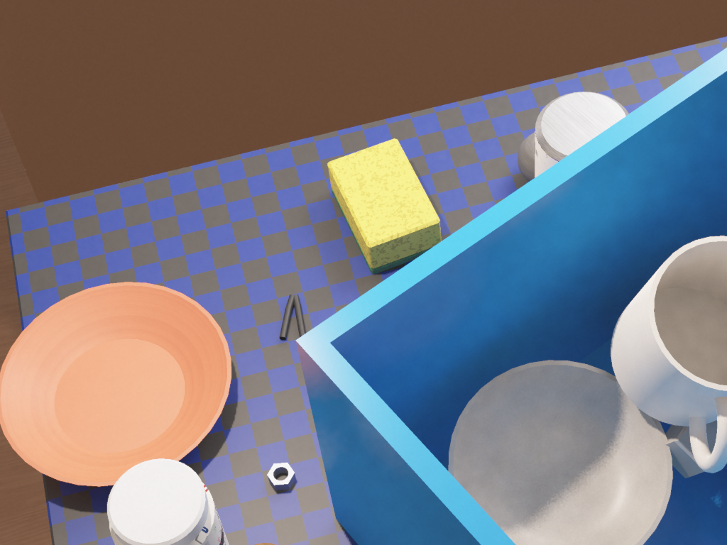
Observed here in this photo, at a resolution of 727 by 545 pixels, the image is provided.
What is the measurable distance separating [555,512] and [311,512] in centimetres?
17.8

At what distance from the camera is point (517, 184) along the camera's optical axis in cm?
123.2

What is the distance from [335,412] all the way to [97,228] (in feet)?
1.270

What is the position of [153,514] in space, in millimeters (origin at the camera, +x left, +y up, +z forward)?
(124, -144, 967)

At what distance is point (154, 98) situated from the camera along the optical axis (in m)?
1.498

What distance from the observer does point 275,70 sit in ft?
4.942

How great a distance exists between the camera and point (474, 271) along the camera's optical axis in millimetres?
955

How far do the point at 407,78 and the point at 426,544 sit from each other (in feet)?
2.368

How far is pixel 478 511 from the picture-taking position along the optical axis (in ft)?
2.744

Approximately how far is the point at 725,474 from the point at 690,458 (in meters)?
0.102

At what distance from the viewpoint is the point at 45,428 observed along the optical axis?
1.135 meters

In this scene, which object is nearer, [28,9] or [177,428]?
[177,428]

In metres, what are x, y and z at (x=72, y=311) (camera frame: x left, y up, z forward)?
(0.210, -0.028, 1.178)

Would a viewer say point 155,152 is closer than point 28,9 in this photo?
No

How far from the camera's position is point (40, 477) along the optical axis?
2204mm

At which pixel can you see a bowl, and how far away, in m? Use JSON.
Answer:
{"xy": [562, 457], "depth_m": 1.014}

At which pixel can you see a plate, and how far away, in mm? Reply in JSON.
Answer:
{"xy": [113, 382], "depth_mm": 1158}

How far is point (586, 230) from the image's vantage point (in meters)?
1.012

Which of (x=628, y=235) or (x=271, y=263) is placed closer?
(x=628, y=235)
